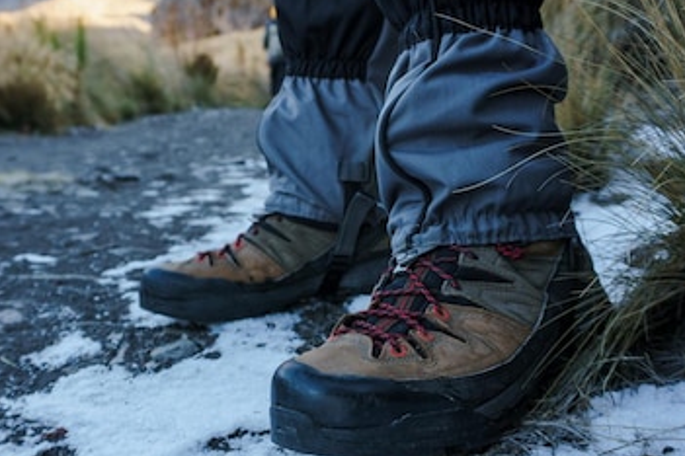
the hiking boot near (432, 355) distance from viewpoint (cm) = 82.2
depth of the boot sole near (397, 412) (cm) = 79.3
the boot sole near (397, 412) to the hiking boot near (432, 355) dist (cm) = 5.6
